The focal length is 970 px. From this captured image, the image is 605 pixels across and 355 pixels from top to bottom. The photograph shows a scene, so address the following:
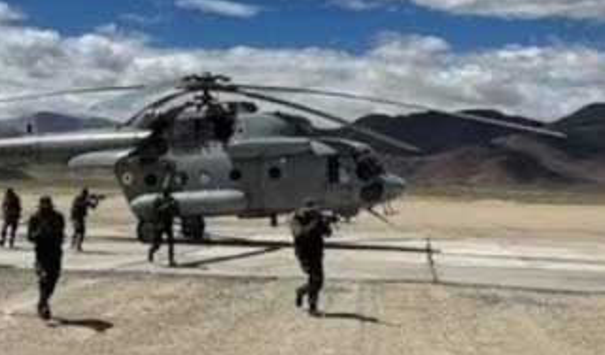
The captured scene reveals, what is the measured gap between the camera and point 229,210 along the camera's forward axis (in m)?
26.8

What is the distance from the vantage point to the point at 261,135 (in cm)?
2721

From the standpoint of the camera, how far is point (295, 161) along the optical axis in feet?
88.3

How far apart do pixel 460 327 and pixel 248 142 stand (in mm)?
13430

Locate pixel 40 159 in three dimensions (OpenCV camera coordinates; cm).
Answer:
(-805, -54, 2922)

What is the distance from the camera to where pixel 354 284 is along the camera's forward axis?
19.0 m

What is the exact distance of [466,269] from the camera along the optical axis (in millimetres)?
22898

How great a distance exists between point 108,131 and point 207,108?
3490 mm

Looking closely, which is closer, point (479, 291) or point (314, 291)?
point (314, 291)

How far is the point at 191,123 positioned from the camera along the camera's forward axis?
27448 mm

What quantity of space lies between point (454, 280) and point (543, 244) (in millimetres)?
14056

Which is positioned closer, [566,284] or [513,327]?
[513,327]

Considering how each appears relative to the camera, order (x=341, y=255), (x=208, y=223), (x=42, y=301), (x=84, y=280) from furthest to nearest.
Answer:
(x=208, y=223)
(x=341, y=255)
(x=84, y=280)
(x=42, y=301)

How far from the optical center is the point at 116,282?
1818 centimetres

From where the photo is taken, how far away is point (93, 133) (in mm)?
28869

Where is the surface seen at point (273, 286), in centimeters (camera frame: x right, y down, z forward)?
(-57, 205, 1847)

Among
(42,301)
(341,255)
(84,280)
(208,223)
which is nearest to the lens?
(42,301)

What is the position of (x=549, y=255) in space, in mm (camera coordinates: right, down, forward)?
(6669, 2141, 27984)

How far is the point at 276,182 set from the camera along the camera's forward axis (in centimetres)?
2689

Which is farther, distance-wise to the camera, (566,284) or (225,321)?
(566,284)

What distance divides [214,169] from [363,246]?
5.23m

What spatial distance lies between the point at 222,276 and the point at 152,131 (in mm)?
9078

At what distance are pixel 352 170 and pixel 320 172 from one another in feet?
3.04
